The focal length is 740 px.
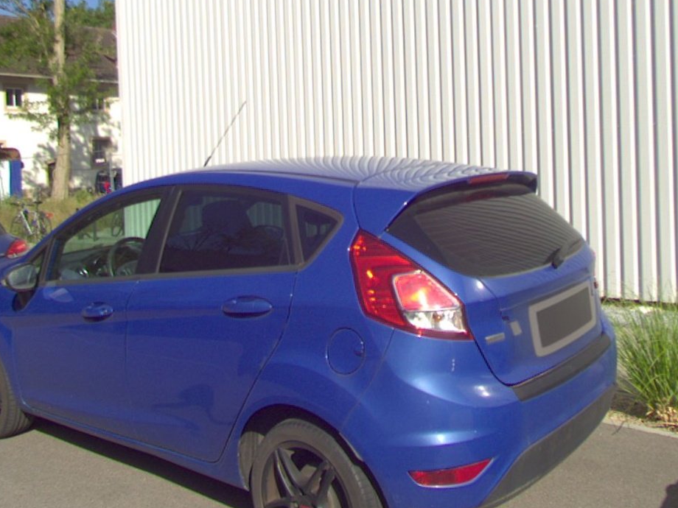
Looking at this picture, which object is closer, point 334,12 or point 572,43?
point 572,43

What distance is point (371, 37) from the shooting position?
312 inches

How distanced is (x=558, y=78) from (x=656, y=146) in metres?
1.02

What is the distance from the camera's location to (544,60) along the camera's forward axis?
21.9 feet

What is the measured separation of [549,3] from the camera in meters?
6.58

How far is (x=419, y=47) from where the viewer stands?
24.6 ft

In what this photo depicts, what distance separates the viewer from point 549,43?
6593 millimetres

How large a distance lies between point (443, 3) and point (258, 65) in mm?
2755

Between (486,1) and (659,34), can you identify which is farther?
(486,1)

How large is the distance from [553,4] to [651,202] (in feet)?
6.23

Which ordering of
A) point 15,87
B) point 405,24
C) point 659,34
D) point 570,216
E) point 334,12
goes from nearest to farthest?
point 570,216 → point 659,34 → point 405,24 → point 334,12 → point 15,87

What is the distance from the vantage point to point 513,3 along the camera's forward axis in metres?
6.78

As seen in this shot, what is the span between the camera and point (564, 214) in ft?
9.41

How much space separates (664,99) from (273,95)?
15.1ft

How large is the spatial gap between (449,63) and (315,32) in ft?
6.16

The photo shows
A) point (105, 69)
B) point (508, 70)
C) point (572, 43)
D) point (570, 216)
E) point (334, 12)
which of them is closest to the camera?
point (570, 216)

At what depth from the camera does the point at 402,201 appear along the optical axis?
2504mm

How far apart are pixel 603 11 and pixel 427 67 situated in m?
1.84

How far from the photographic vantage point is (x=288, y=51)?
28.5ft

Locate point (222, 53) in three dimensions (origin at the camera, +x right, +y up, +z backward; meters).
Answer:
(-1.54, 2.58, -9.49)

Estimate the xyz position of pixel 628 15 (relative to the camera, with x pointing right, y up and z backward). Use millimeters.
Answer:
(2448, 1966, -6158)

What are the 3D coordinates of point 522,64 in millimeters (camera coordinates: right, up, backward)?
(1726, 1732, -6829)

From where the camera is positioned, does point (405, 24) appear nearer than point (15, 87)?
Yes
